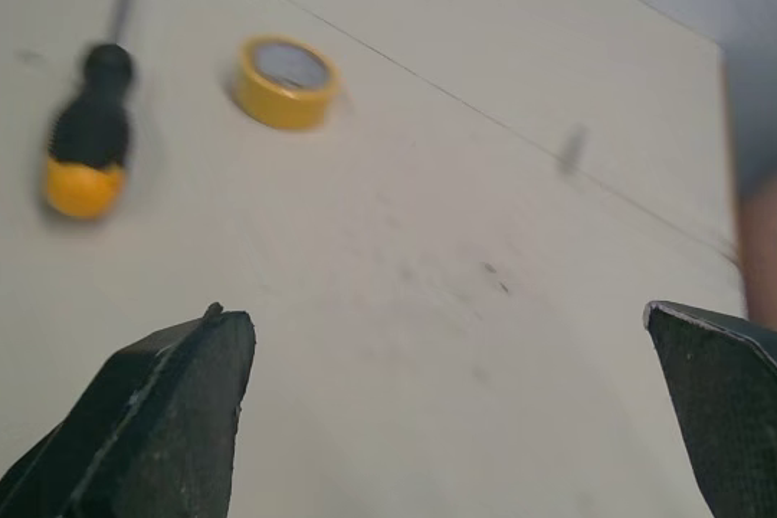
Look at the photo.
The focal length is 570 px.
Of the loose screwdriver and the tape roll, the lower depth value goes to the loose screwdriver.
To fit around the tape roll, the fingers should spread 4.4 cm.
